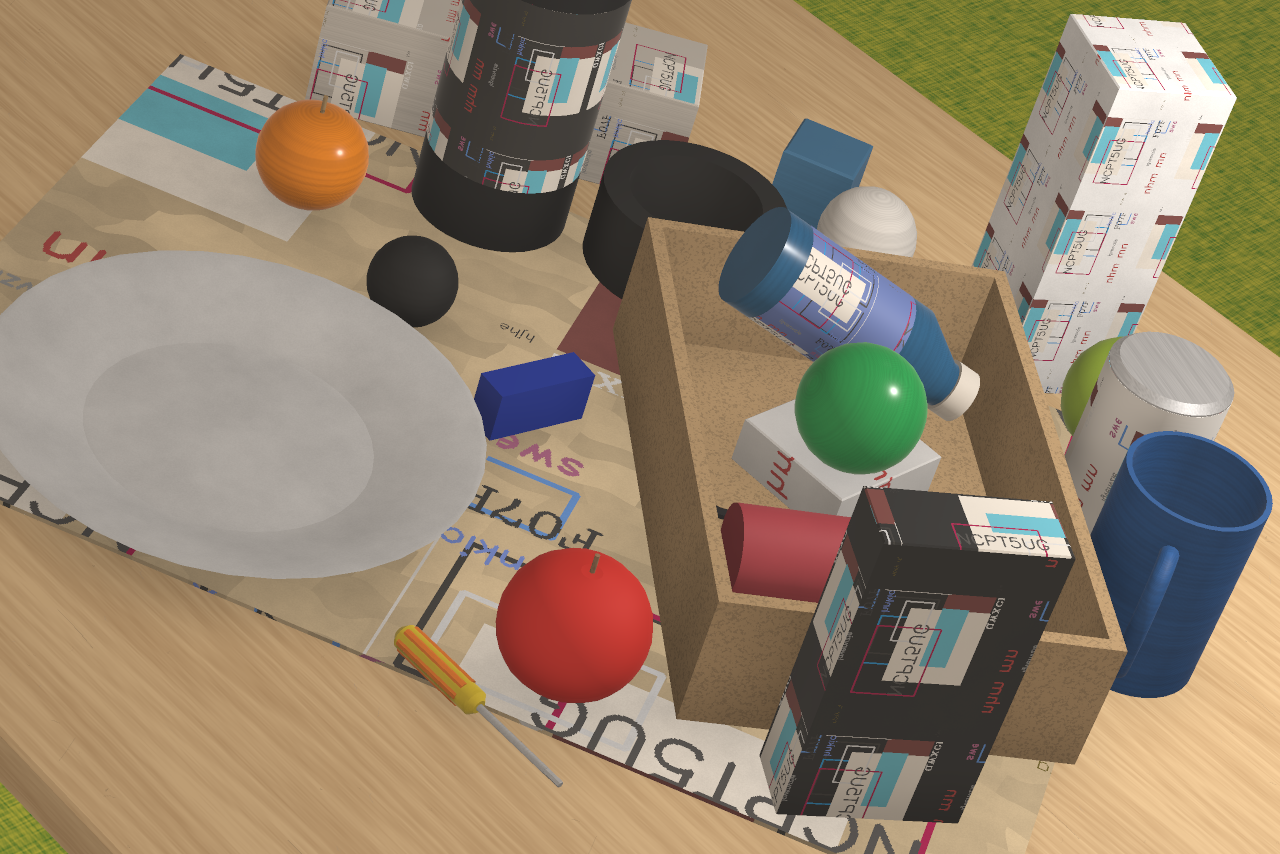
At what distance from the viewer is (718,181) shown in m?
1.82

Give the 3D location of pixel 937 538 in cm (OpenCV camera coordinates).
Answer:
(12.8, 4.8, 140.4)

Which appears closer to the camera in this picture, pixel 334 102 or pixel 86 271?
pixel 86 271

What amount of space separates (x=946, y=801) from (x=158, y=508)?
39.4 cm

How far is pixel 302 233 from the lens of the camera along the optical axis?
1.75m

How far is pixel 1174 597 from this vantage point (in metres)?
1.58

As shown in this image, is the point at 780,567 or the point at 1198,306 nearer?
the point at 780,567

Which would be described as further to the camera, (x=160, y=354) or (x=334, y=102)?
(x=334, y=102)

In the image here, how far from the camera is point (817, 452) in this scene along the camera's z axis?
1.64 metres

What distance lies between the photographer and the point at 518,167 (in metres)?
1.75

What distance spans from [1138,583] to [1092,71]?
289 millimetres

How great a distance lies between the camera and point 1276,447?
6.020 ft

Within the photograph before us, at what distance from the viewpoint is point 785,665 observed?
1.51m

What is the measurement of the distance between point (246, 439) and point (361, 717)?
187 mm

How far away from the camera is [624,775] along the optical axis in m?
1.49

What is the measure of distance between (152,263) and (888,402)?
1.249ft

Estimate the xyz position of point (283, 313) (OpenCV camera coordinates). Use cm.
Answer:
(-18.2, -5.8, 167.0)
